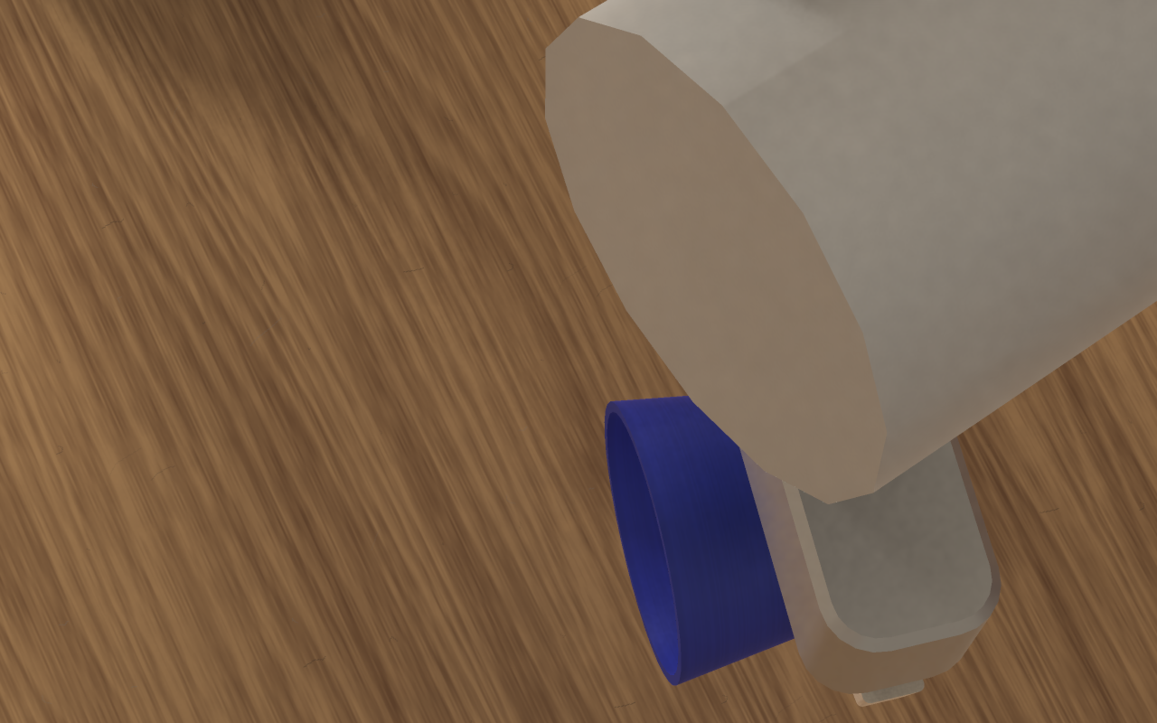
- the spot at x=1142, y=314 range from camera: 97 cm
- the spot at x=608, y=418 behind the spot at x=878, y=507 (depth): 13 cm
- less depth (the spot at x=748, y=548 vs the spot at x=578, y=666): The spot at x=748, y=548
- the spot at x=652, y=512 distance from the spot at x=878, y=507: 16 cm
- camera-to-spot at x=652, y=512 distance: 83 cm
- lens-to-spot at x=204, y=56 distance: 95 cm
